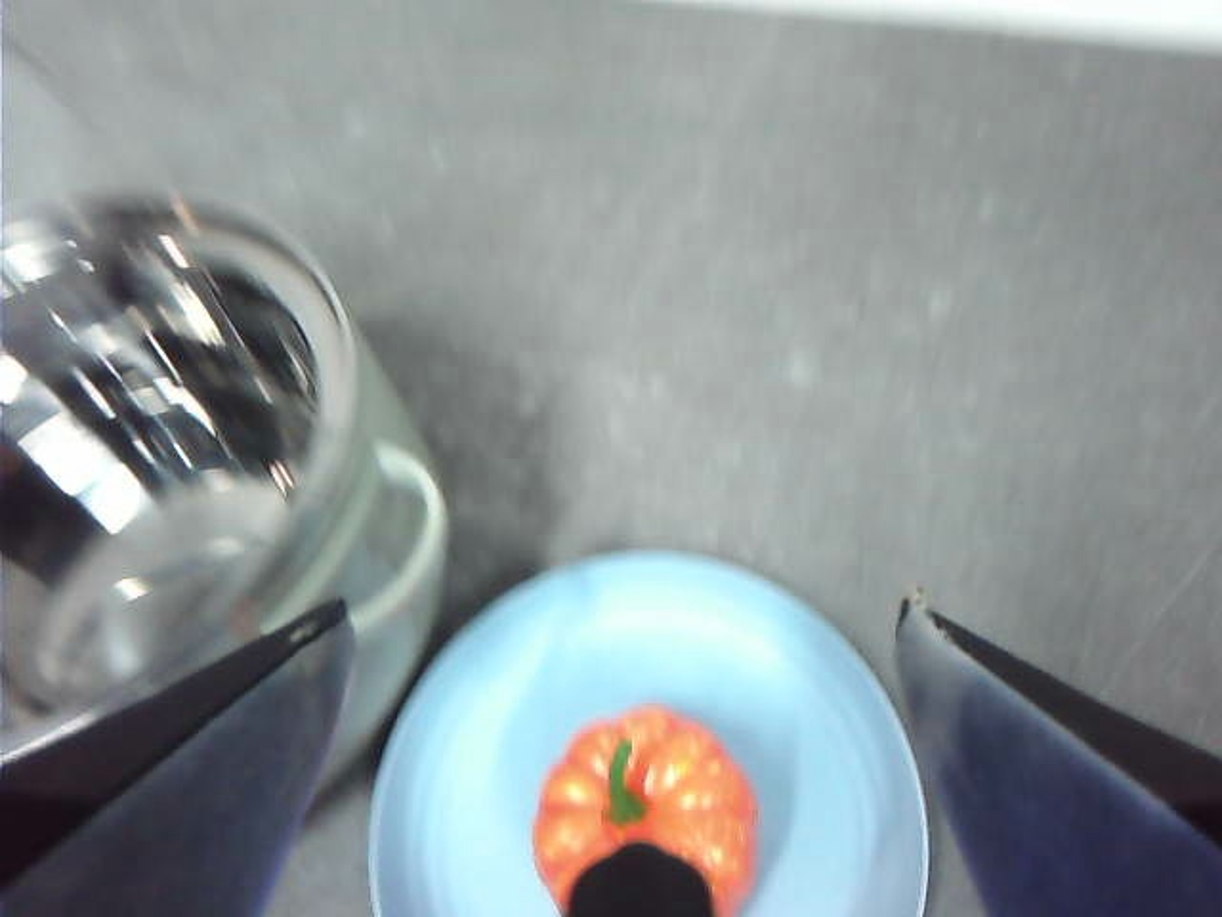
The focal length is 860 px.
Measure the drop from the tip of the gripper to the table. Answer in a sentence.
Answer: The tips are 0.230 m up.
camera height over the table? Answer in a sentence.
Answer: It's 0.354 m up.
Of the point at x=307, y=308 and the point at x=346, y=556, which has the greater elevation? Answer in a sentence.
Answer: The point at x=307, y=308 is higher.
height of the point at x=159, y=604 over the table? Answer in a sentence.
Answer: Its height is 0.015 m.
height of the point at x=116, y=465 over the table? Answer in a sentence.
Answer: It's 0.045 m up.
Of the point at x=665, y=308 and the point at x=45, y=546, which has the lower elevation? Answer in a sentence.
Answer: The point at x=665, y=308 is lower.
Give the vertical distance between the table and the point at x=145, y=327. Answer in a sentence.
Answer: It's 0.103 m up.
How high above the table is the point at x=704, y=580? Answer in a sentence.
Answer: Its height is 0.020 m.
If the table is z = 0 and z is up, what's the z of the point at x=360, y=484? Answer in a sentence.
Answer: Its height is 0.124 m.
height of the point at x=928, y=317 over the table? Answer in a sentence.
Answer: Its height is 0.000 m.
